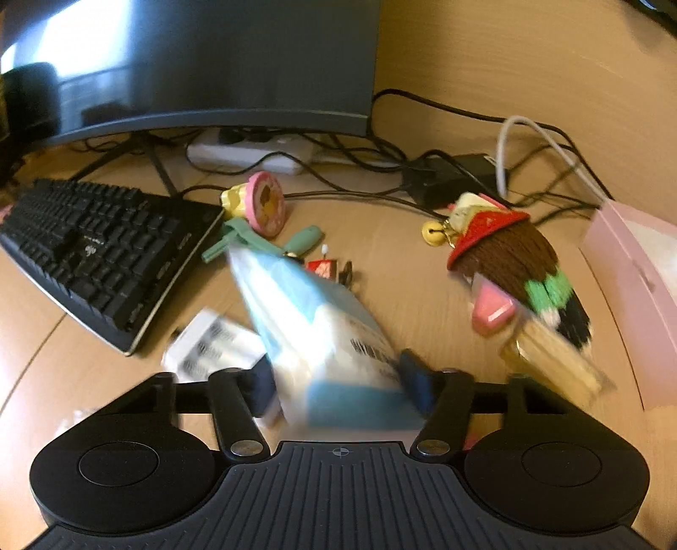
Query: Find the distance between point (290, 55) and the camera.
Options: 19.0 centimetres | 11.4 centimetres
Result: 19.0 centimetres
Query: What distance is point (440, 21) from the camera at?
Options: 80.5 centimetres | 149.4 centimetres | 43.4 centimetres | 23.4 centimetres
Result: 23.4 centimetres
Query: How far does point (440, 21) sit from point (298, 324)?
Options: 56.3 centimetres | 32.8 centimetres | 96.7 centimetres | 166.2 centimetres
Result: 32.8 centimetres
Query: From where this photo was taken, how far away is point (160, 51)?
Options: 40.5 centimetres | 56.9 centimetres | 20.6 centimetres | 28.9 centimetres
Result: 20.6 centimetres
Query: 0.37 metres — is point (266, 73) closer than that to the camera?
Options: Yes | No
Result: Yes
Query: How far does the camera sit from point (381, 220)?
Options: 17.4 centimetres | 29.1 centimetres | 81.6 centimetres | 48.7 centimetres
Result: 29.1 centimetres
